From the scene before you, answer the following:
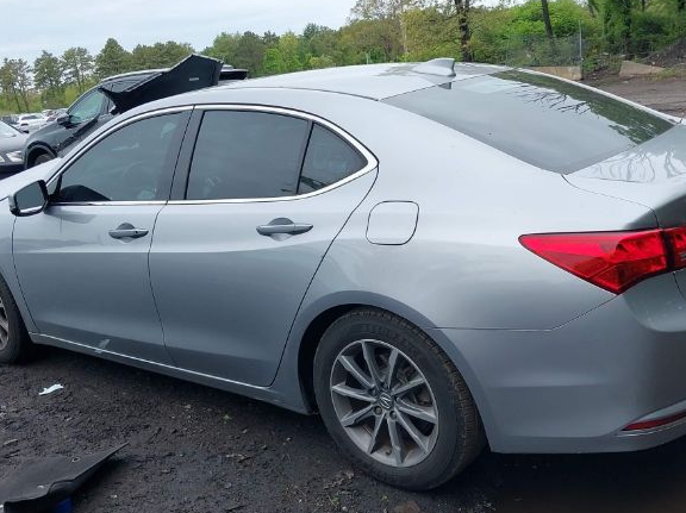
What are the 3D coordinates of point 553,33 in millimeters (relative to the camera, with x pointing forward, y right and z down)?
(44561, 11164, -11820)

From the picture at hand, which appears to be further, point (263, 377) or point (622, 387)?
point (263, 377)

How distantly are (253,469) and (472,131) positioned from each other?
5.95ft

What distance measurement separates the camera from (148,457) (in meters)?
4.09

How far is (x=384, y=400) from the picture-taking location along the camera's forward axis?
11.2 feet

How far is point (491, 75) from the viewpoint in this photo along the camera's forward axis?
4262mm

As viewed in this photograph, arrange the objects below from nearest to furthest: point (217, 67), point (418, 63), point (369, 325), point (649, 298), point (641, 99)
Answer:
1. point (649, 298)
2. point (369, 325)
3. point (418, 63)
4. point (217, 67)
5. point (641, 99)

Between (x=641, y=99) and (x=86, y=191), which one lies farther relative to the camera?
(x=641, y=99)

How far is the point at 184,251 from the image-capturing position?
402cm

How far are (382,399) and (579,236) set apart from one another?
1080 millimetres

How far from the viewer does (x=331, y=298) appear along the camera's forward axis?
3.39 meters

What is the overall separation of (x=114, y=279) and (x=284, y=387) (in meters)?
1.22

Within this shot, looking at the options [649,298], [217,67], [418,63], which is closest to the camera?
[649,298]

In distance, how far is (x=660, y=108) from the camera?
55.5ft

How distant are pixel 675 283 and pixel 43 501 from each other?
8.71 feet

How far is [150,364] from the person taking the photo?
4.45m

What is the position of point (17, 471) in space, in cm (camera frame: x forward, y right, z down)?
(405, -156, 104)

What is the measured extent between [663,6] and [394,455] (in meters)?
38.6

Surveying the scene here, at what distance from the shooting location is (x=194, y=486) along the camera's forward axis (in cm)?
377

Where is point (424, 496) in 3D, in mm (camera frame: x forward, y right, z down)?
(3437, 336, 990)

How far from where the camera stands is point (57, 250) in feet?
15.6

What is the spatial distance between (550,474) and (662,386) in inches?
34.2

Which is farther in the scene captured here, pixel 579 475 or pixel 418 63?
pixel 418 63
